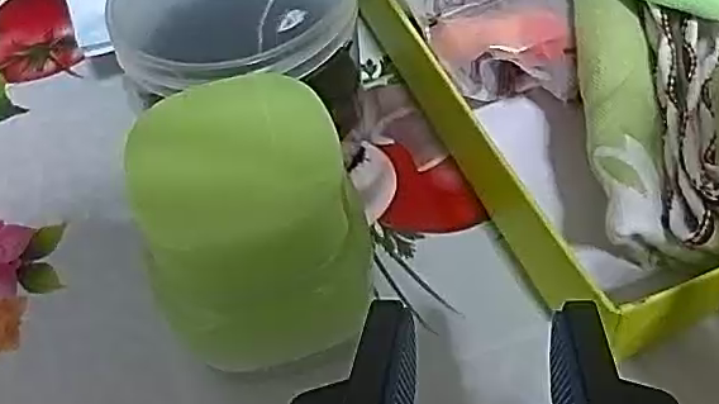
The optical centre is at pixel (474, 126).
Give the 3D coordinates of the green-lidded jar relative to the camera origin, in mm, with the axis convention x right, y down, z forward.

(-46, 17, 149)

